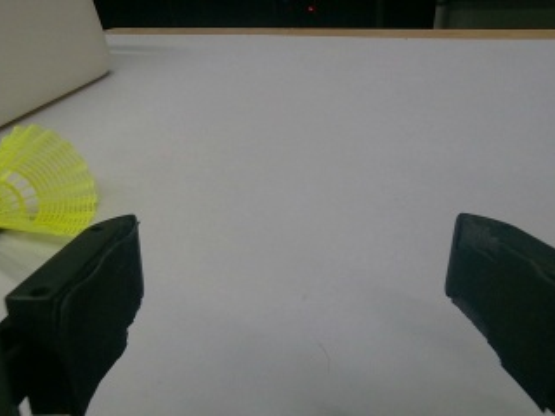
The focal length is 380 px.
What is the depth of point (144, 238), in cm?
20.9
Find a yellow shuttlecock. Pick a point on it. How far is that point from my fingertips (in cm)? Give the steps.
Where the fingertips would meet: at (291, 229), depth: about 11.2 cm
Yellow shuttlecock: at (33, 195), depth: about 22.1 cm
Forward = object depth - fingertip depth = 22.1 - 11.2 = 10.9 cm
Right of the fingertips: about -14.3 cm
Down from the fingertips: about -1.4 cm
Distance = sqrt(forward^2 + right^2 + down^2) = sqrt(10.9^2 + (-14.3)^2 + (-1.4)^2) = 18.0 cm
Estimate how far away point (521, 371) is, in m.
0.075
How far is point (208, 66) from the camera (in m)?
0.419
